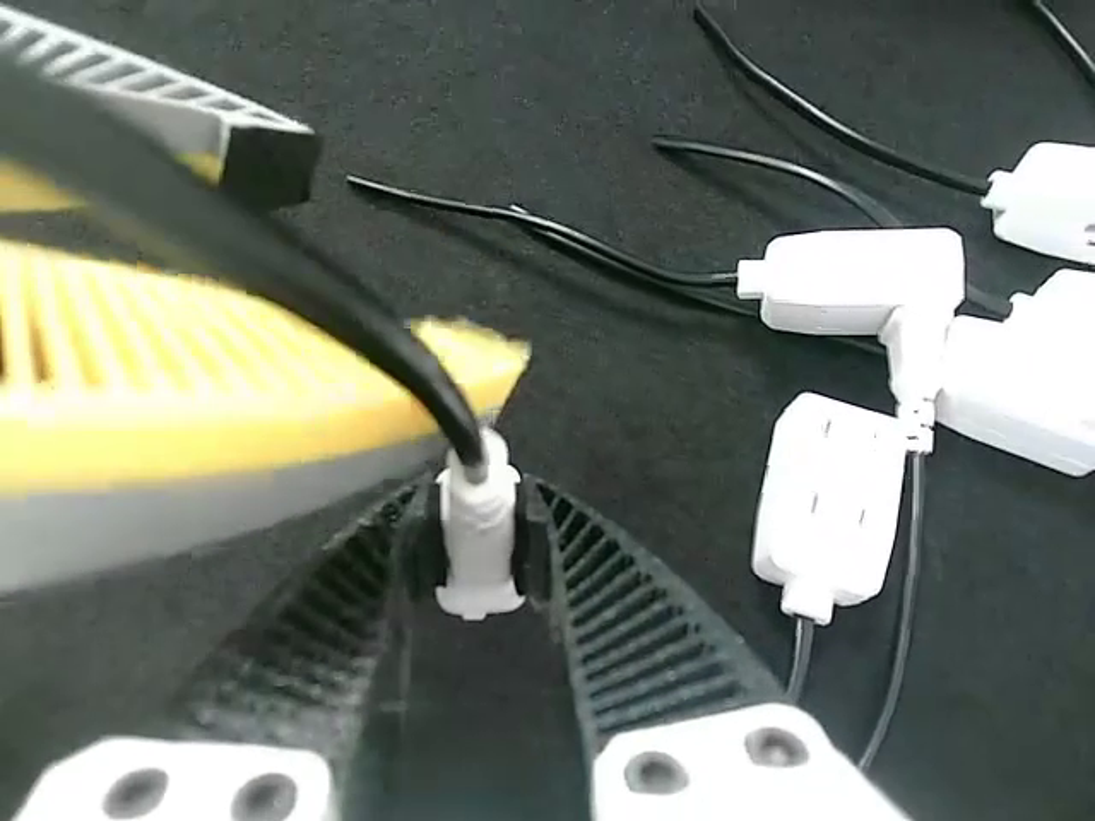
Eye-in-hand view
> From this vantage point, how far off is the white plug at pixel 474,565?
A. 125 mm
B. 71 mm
A.
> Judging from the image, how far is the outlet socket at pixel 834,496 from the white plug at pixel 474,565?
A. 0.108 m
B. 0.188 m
A.
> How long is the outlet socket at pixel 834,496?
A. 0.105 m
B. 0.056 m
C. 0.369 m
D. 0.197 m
B.
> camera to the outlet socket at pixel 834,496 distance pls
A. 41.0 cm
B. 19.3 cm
B.
